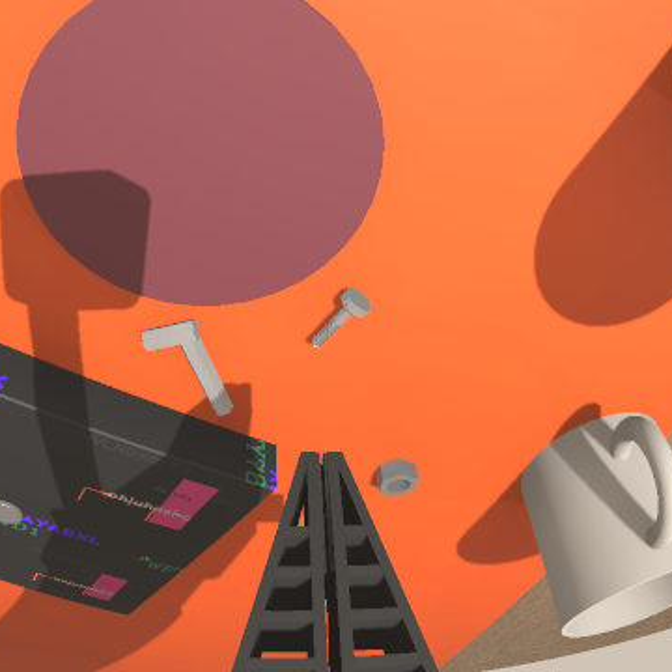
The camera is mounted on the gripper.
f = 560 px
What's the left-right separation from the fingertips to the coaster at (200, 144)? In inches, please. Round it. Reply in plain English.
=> The horizontal offset in the image from the tool tip to the coaster at (200, 144) is 1 inch left.
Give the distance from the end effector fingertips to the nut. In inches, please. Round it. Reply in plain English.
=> The Euclidean distance from the gripper fingertips to the nut is 5 inches.
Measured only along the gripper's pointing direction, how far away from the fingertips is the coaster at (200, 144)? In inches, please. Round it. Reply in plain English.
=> Only counting the approach direction, the coaster at (200, 144) is forward of the fingertip plane by 2 inches.
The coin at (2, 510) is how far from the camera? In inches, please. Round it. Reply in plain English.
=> From the viewpoint of this photo, the coin at (2, 510) is 8 inches away.
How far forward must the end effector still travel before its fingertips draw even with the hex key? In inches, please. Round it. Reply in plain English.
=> The approach depth from the fingertips to the hex key is about 2 inches.
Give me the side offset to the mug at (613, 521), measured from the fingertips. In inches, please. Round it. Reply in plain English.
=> Measured sideways from the fingers, the position of the mug at (613, 521) is 5 inches right.
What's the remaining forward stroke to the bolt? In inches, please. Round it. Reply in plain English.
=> Measured along the approach axis, the fingertips are short of the bolt by 2 inches.
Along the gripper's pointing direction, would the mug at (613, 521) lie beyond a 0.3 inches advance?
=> yes
